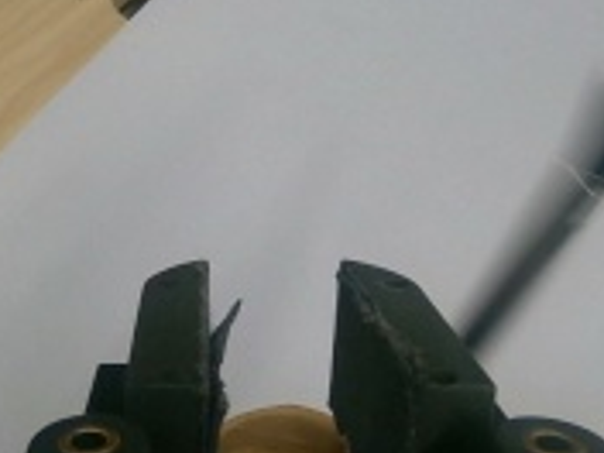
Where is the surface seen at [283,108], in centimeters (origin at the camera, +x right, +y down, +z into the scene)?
(-0.8, -4.7, 30.2)

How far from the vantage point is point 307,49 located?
1.057 ft

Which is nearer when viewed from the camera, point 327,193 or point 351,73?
point 327,193

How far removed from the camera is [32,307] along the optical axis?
0.24 metres

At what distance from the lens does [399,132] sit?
300mm

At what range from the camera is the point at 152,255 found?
10.14 inches

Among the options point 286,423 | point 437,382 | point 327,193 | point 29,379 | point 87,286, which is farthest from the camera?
point 327,193

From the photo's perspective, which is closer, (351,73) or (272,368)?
(272,368)

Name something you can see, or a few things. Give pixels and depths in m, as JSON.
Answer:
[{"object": "blurred brush", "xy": [543, 241], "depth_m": 0.277}]

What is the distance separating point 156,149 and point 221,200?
0.115 feet

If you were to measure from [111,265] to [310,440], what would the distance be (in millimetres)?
127

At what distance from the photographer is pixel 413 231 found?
0.27m

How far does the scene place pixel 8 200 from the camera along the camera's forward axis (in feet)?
0.87

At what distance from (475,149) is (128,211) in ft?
0.44

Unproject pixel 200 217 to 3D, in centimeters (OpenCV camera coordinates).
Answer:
(-3.7, -0.3, 26.9)

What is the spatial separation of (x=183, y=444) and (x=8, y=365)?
0.17 metres

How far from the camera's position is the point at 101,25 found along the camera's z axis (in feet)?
1.14

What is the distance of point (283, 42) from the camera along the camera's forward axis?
0.32 m
